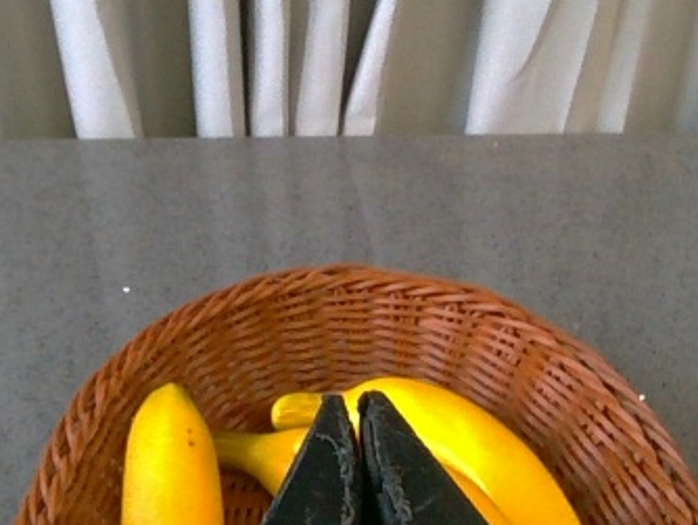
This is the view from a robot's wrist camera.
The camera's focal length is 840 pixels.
straight-line distance the surface at (431,38) to the surface at (454,80):
44 millimetres
the surface at (228,82) camera range:
643 millimetres
the surface at (245,231) distance from viewpoint:
558 millimetres
